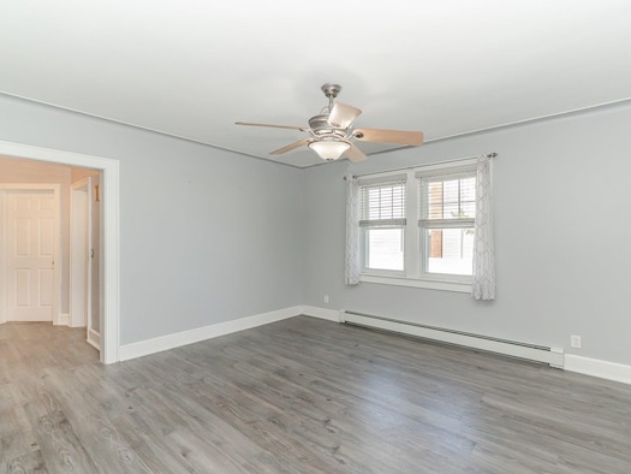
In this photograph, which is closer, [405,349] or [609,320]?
[609,320]

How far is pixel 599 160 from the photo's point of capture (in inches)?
120

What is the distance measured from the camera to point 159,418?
2554mm

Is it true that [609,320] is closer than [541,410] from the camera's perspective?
No

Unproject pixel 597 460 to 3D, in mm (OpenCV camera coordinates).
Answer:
(1718, 1355, 1902)

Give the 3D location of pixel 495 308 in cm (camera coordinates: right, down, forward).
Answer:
(207, 82, 368)

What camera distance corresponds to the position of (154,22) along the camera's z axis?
1.94 metres

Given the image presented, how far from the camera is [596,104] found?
2.89 meters

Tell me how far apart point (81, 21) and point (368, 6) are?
161cm

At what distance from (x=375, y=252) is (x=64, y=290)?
15.5 ft

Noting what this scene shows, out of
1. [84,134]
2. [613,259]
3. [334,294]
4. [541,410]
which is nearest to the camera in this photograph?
[541,410]

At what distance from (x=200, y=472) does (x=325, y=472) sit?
2.39 feet

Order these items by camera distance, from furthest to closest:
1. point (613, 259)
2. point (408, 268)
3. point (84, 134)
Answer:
point (408, 268) > point (84, 134) > point (613, 259)

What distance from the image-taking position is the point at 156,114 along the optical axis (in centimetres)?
340

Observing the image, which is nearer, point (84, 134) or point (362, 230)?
point (84, 134)

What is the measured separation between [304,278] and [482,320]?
2.92m

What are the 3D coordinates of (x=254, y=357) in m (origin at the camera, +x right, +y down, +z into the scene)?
(-0.67, 1.35, 3.74)

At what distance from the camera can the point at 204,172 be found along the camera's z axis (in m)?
4.47

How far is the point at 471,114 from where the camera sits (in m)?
3.23

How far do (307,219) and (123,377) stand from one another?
3.42 m

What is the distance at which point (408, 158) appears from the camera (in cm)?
445

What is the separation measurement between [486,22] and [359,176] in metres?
3.16

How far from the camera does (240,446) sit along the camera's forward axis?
2.19m
